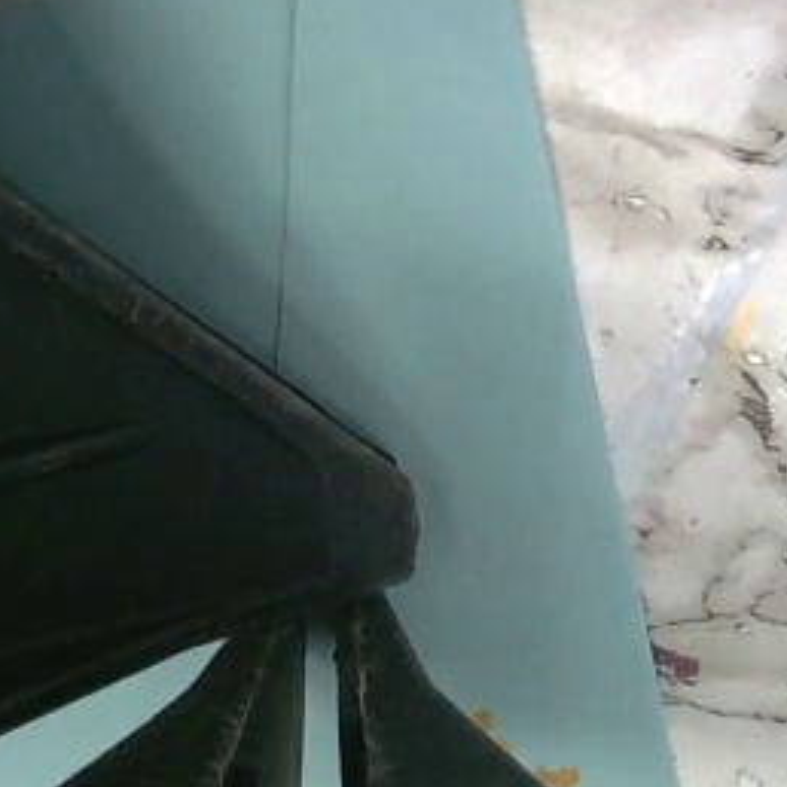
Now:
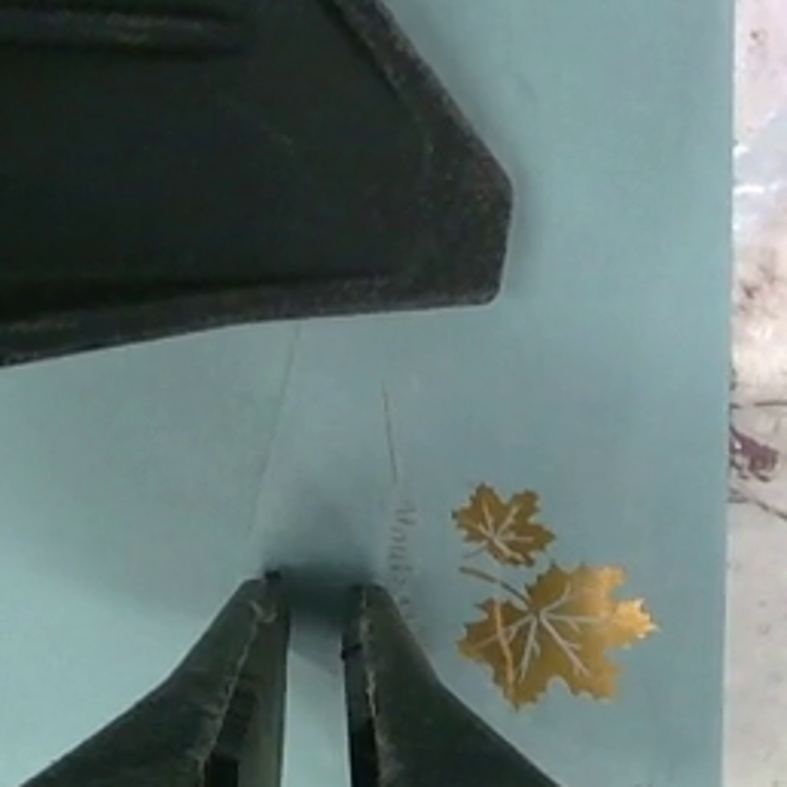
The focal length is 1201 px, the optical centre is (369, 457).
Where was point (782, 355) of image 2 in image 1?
[685, 582]
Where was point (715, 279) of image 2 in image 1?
[611, 527]
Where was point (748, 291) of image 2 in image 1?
[643, 533]
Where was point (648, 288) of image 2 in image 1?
[552, 542]
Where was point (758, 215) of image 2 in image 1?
[637, 472]
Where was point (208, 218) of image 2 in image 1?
[141, 574]
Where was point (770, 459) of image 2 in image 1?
[692, 666]
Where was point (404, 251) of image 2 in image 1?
[320, 560]
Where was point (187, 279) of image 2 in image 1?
[131, 625]
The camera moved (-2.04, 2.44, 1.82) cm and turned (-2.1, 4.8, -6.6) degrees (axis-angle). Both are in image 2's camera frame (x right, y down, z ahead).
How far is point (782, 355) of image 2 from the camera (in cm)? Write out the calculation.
Match in image 1: (685, 582)
Lens distortion: small
Corrected for the turn = (685, 582) rotated by (2.1, -4.8, 6.6) degrees = (565, 565)
Parallax in x = 565 − 782 = -217 px
Pixels from centre = 565 − 369 = 196 px
Depth = (focal length × move right − pixels from centre × move ahead) ÷ parallax = (1201 × (-2.04) − 196 × 1.82) ÷ (-217) = (-2450.04 − 356.72) ÷ (-217) = -2806.76 ÷ (-217) = 12.9 cm
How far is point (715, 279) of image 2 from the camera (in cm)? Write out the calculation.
Match in image 1: (611, 527)
Lens distortion: small
Corrected for the turn = (611, 527) rotated by (2.1, -4.8, 6.6) degrees = (501, 504)
Parallax in y = 504 − 279 = 225 px
Pixels from centre = 504 − 457 = 47 px
Depth = (focal length × move down − pixels from centre × move ahead) ÷ parallax = (1201 × 2.44 − 47 × 1.82) ÷ 225 = (2930.44 − 85.54) ÷ 225 = 2844.9 ÷ 225 = 12.6 cm
